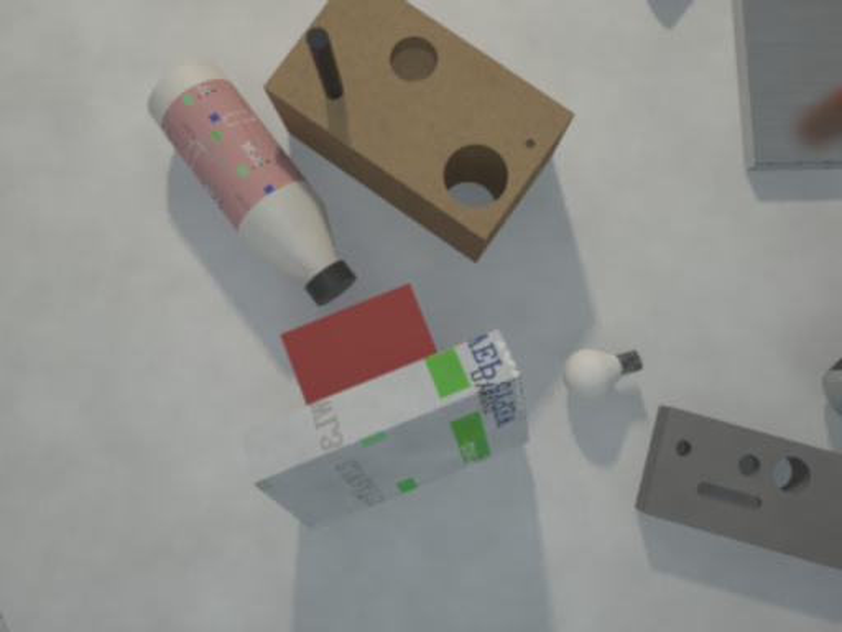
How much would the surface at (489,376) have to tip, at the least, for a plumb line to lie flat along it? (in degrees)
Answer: 63
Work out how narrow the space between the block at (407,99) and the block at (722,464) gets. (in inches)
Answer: 6
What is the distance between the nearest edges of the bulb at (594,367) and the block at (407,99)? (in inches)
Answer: 3
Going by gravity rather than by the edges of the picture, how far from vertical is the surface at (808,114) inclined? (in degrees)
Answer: 90
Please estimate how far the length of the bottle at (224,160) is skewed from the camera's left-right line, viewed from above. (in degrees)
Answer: 53
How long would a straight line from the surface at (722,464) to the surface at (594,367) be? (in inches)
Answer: 4
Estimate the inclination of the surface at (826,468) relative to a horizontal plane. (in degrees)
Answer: 0
